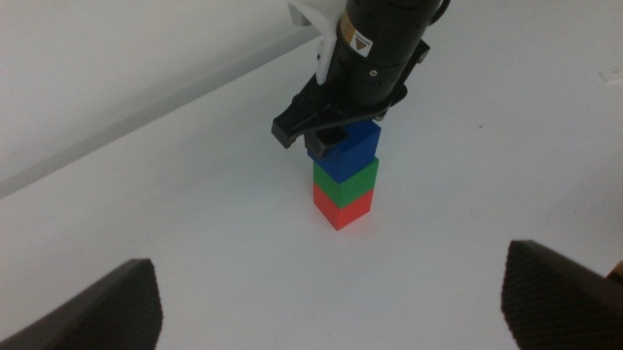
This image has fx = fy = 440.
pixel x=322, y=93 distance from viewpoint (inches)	14.0
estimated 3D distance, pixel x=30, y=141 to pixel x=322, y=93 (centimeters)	44.2
